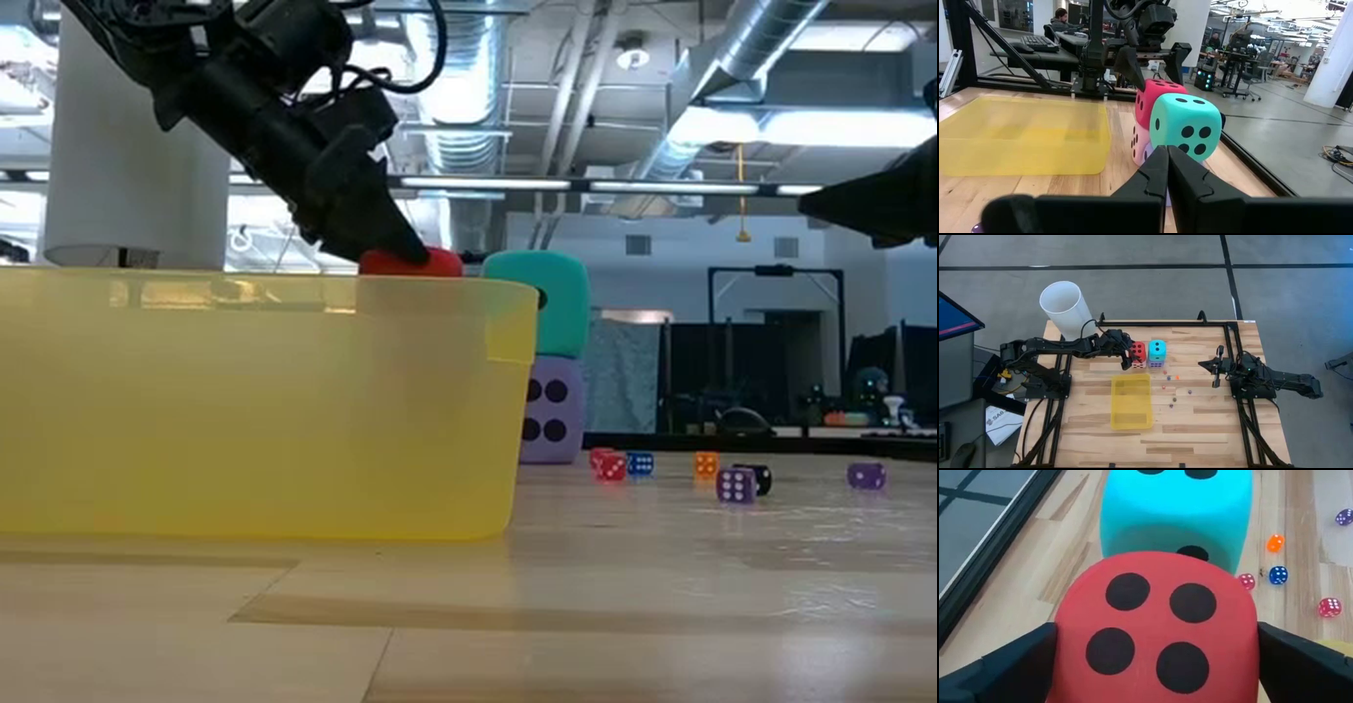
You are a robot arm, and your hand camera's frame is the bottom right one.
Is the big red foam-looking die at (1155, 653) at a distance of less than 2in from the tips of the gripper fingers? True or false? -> True.
